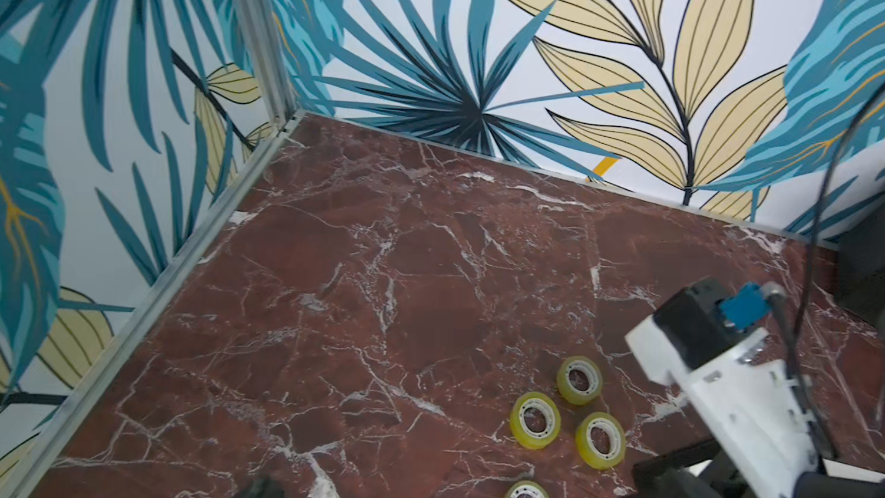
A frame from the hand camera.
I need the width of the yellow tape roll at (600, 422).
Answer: That'd be about 50 millimetres.
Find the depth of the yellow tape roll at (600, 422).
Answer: 400 millimetres or so.
